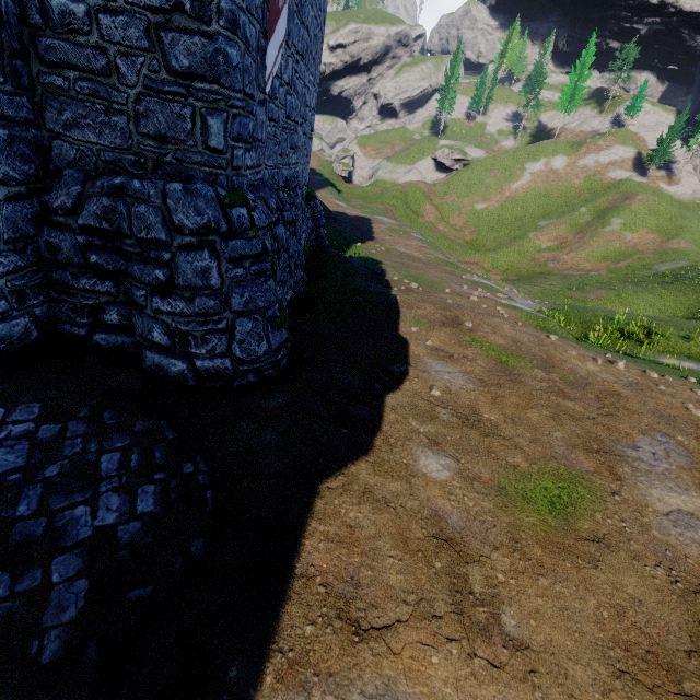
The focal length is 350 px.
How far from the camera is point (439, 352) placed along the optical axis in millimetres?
8023

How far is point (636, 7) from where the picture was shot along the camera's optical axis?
68.3 metres

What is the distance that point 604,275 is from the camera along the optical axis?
43.5 m

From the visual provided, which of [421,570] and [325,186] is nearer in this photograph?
[421,570]

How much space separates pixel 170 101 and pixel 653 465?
9427 mm

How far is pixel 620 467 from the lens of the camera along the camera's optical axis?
570 centimetres

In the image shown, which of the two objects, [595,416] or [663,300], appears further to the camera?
[663,300]

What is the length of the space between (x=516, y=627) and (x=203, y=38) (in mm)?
7675

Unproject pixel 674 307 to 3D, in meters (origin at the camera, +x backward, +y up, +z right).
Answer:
(-33.03, 3.97, 30.61)

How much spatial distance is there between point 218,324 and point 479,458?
443 cm

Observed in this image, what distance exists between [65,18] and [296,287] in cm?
585

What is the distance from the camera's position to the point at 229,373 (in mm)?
5488

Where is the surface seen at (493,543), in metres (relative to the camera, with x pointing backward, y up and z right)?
(-4.05, -2.23, 1.66)

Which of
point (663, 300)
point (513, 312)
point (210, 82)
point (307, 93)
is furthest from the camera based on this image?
point (663, 300)

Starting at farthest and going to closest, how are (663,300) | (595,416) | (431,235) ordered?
(431,235) → (663,300) → (595,416)

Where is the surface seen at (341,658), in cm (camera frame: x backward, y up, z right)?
(-281, -248, -7)

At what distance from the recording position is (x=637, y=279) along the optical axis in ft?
134

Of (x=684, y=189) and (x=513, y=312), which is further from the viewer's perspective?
(x=684, y=189)

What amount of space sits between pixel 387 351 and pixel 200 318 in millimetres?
3871

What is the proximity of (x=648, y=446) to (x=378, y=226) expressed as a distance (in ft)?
102

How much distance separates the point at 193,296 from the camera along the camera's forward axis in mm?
5125

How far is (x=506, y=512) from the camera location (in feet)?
14.7

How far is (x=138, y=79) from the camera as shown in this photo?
4816 millimetres
